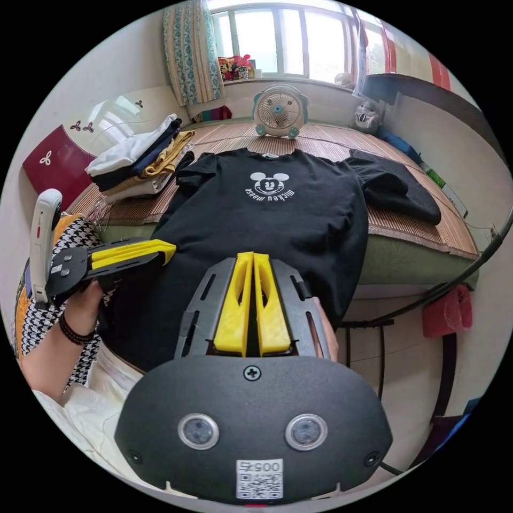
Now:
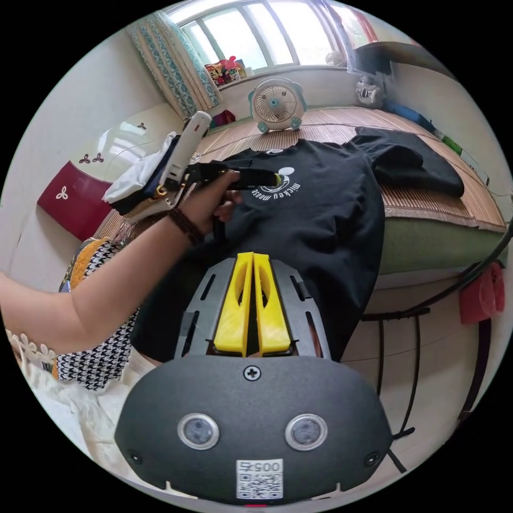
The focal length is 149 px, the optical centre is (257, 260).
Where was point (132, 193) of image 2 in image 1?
[119, 168]
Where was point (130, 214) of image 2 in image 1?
[110, 191]
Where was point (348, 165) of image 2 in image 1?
[340, 182]
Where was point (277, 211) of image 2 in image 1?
[270, 214]
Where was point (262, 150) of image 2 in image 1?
[257, 152]
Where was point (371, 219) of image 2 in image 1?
[356, 233]
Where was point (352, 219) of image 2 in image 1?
[342, 231]
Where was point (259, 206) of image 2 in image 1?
[253, 205]
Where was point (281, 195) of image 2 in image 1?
[276, 198]
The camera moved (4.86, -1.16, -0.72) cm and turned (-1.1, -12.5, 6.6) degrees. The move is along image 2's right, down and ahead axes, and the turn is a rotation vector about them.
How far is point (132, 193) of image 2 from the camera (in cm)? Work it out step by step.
Match in image 1: (119, 168)
Lens distortion: too large to triangulate
Depth ≈ 37.8 cm
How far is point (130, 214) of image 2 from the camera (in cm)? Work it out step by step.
Match in image 1: (110, 191)
Lens distortion: too large to triangulate
Depth ≈ 49.2 cm
